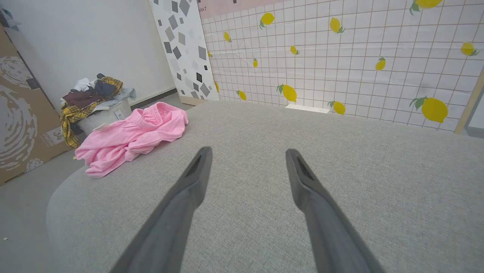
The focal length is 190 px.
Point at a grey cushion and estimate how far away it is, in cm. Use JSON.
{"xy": [359, 178], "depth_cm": 23.6}
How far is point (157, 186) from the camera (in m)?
0.294
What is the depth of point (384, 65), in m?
0.677
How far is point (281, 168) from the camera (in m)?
0.273
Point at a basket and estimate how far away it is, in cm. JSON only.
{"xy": [106, 115], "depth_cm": 123.5}
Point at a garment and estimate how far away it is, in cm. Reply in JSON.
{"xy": [132, 135], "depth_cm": 37.2}
